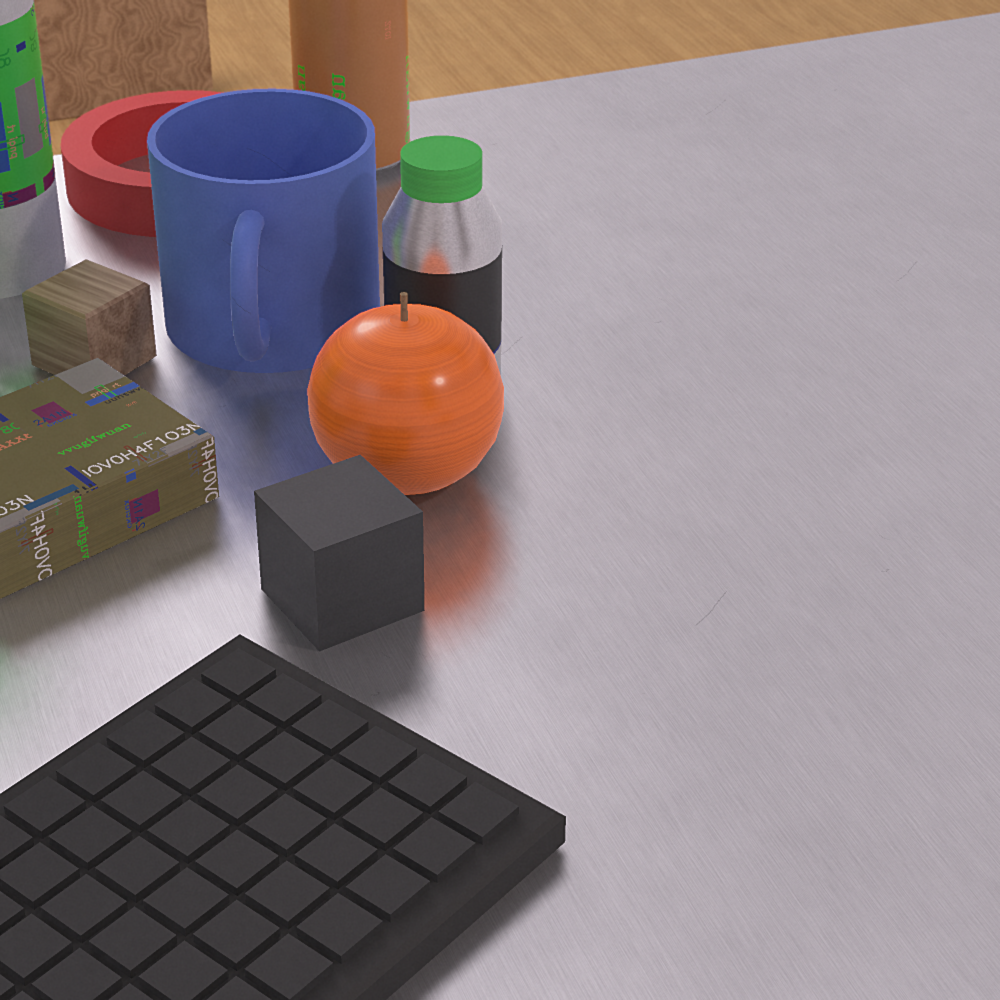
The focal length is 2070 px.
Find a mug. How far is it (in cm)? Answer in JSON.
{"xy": [264, 225], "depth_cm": 77.1}
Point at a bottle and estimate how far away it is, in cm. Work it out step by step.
Location: (445, 236)
Edge pixels: (383, 255), (501, 255)
Apparent span = 501 - 383 = 118 px
Physical span: about 4.4 cm
Distance = focal length * physical span / apparent span = 2070 * 4.4 / 118 = 77.2 cm
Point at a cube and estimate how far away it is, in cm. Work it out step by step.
Location: (89, 319)
Edge pixels: (26, 324), (152, 312)
Apparent span = sqrt((152 - 26)^2 + (324 - 312)^2) = 127 px
Physical span: about 4.8 cm
Distance = focal length * physical span / apparent span = 2070 * 4.8 / 127 = 78.2 cm
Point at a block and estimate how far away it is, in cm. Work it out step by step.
Location: (340, 551)
Edge pixels: (314, 470), (369, 631)
Apparent span = sqrt((369 - 314)^2 + (631 - 470)^2) = 170 px
Physical span: about 5.6 cm
Distance = focal length * physical span / apparent span = 2070 * 5.6 / 170 = 68.2 cm
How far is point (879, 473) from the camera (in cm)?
75.1
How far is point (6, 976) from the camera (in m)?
0.531
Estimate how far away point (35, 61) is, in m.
0.821
